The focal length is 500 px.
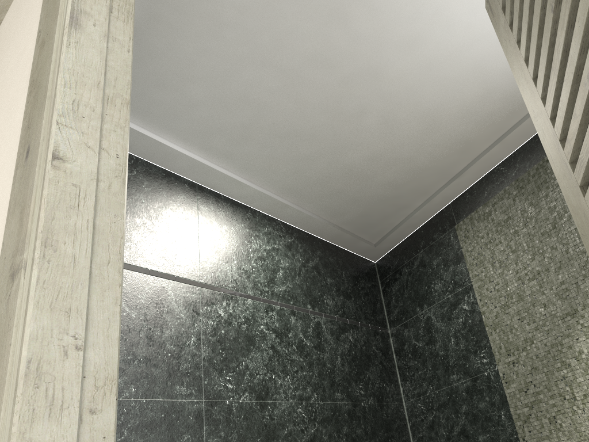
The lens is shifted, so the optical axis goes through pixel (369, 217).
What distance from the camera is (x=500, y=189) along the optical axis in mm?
3209

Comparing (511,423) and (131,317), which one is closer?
(131,317)

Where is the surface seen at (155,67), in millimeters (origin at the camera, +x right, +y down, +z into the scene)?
(-892, -621, 2088)

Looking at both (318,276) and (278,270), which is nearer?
(278,270)

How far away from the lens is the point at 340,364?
332cm

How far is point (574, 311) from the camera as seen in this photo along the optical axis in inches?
105

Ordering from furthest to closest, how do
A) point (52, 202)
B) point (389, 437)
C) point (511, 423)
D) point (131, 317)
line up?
1. point (389, 437)
2. point (511, 423)
3. point (131, 317)
4. point (52, 202)

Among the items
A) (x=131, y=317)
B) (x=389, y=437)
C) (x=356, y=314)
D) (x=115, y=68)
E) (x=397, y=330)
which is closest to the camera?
(x=115, y=68)

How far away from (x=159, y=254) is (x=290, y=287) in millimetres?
970

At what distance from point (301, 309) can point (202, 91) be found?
4.95ft

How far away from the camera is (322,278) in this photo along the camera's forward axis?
3.54 metres

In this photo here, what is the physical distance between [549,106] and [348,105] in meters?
1.44

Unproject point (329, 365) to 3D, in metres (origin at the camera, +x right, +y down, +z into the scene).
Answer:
(-0.26, 0.95, 3.21)

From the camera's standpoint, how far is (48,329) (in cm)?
78

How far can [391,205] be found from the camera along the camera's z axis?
11.6 feet

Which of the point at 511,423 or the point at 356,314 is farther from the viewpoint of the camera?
the point at 356,314

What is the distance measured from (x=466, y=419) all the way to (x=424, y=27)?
242cm

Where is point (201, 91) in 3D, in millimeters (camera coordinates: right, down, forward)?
(-756, -564, 2251)

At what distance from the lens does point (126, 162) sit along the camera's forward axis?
104 centimetres

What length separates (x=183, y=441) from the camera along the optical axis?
2122 mm

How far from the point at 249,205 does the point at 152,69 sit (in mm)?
1182

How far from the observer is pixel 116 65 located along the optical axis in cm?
113

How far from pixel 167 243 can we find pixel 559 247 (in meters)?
2.07
